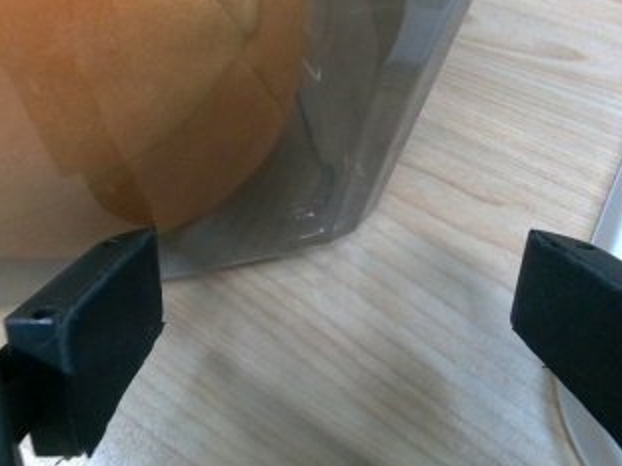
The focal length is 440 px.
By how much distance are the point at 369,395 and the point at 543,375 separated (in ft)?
0.159

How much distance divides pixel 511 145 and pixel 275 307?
10.7cm

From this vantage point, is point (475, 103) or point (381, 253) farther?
point (475, 103)

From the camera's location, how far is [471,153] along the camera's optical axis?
6.33 inches

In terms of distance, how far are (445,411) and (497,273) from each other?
0.151 feet

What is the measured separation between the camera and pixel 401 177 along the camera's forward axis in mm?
154

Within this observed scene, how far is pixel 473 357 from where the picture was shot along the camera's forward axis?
4.83 inches

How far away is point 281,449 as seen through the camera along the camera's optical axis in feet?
0.358

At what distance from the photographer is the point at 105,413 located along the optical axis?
6.9 cm

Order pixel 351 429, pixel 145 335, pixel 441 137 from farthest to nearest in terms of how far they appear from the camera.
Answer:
1. pixel 441 137
2. pixel 351 429
3. pixel 145 335

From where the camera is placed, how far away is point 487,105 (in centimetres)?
17.4

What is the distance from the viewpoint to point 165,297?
0.129m

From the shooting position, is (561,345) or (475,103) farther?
(475,103)

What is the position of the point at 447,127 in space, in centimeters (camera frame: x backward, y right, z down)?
(-16.7, 5.2, -4.0)

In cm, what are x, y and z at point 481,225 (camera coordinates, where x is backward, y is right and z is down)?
(-14.5, 5.6, -0.3)

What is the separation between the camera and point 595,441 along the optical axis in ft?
0.370

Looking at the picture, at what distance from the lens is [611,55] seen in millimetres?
192

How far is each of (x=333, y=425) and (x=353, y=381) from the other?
0.013m

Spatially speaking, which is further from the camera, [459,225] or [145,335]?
[459,225]

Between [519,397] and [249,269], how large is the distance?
8.3cm

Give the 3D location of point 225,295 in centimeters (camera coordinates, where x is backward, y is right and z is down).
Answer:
(-13.0, -2.6, 1.9)

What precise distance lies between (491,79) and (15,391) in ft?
0.622

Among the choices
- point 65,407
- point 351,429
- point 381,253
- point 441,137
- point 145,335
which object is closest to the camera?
point 65,407
